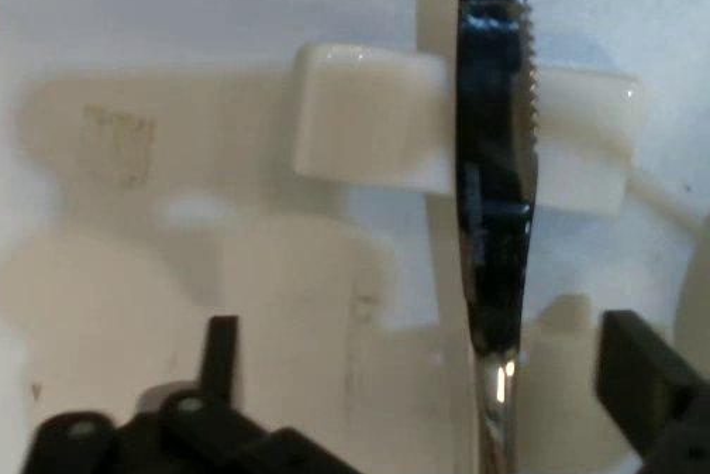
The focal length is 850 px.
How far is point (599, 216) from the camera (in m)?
0.21
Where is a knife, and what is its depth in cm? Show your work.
Position in the image: (495, 137)
Edges: (455, 165), (537, 165)
Span in pixels = 537 - 455 = 82 px
Real span: about 1.8 cm
Depth = focal length * real span / span in pixels = 850 * 1.8 / 82 = 18.7 cm
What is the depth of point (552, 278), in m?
0.21
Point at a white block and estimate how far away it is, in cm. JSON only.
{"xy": [365, 114], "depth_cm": 20.3}
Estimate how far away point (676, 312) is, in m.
0.21
